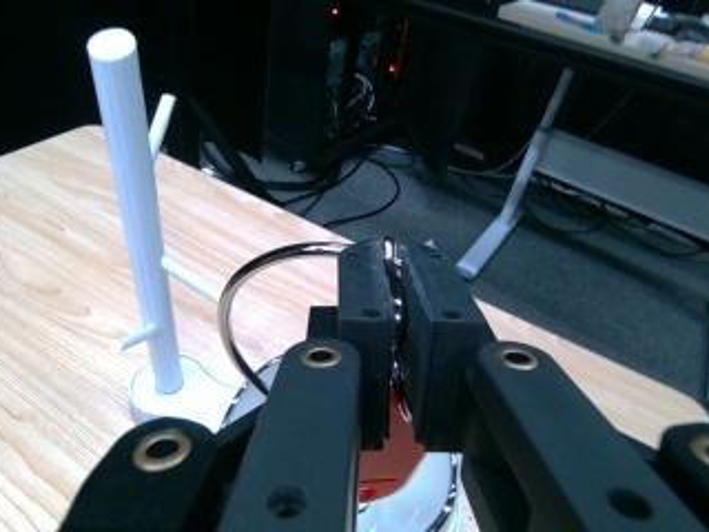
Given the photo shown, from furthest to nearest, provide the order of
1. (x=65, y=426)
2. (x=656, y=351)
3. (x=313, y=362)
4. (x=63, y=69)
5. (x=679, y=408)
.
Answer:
(x=656, y=351) → (x=63, y=69) → (x=679, y=408) → (x=65, y=426) → (x=313, y=362)

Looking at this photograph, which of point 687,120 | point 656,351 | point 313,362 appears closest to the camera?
point 313,362

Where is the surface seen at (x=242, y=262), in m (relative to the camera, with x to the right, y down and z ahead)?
(-0.115, -0.003, 0.494)

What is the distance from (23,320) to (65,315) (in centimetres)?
3.3

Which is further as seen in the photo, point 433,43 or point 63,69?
point 433,43

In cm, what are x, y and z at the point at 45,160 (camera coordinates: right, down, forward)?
(-38.2, -13.0, 58.7)

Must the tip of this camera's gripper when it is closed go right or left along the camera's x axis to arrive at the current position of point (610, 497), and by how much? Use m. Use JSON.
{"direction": "right", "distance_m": 0.018}

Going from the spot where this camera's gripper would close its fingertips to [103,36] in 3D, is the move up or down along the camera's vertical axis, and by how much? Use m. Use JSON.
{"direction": "up", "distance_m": 0.108}

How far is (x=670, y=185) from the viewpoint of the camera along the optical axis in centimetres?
138.5

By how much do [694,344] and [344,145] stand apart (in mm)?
1323

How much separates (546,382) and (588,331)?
4.935 ft

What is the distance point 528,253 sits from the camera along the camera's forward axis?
1.642m

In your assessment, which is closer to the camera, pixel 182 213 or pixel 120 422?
pixel 120 422

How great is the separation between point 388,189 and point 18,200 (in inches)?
56.24

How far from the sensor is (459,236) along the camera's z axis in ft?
5.514

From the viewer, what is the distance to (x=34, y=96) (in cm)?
102.9

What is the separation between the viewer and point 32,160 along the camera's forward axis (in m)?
0.584

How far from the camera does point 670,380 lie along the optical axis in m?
1.314

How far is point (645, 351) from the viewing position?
1.380 m

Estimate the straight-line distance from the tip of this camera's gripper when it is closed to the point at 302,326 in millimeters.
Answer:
335

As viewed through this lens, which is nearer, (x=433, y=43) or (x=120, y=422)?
(x=120, y=422)

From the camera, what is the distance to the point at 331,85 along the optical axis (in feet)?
5.626

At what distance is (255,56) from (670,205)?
1335 mm

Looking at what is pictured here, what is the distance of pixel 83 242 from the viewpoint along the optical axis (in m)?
0.487

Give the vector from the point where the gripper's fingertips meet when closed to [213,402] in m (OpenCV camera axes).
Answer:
(-0.112, 0.094, 0.242)

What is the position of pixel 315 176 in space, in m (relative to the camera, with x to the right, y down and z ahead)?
(-0.147, -0.340, 1.825)

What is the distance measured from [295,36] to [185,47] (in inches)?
13.20
